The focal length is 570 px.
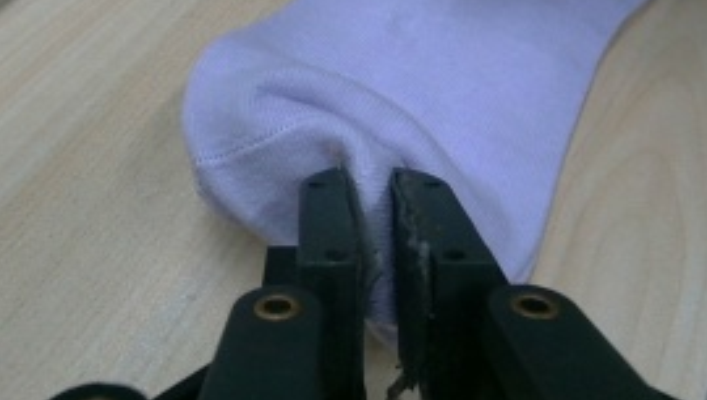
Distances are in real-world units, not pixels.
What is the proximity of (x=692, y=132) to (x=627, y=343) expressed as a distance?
2.63 inches

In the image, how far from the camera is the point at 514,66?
152 mm

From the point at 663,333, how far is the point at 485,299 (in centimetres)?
7.7

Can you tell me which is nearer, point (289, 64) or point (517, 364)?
point (517, 364)

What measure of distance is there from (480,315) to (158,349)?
70mm

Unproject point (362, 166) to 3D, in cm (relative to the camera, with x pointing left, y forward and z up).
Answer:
(-0.2, 10.7, 0.6)

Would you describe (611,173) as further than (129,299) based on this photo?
Yes

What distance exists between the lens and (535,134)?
13.7 cm

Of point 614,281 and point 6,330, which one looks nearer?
point 6,330

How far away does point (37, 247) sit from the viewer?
4.70 inches

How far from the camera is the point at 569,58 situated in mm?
159

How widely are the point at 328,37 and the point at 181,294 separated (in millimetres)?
78

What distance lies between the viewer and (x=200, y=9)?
0.514 ft

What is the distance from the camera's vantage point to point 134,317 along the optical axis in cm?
11.5

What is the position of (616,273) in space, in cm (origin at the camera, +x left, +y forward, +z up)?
(-6.0, 13.4, -1.7)

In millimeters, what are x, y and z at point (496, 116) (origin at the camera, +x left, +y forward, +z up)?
(-34, 139, 20)

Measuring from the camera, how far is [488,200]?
119 mm

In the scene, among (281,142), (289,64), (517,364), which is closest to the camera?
(517,364)

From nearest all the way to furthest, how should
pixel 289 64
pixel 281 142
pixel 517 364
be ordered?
pixel 517 364 → pixel 281 142 → pixel 289 64

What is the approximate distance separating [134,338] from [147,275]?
0.53 inches

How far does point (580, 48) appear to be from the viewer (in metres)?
0.163

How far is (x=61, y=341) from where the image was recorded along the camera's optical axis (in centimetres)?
11.1
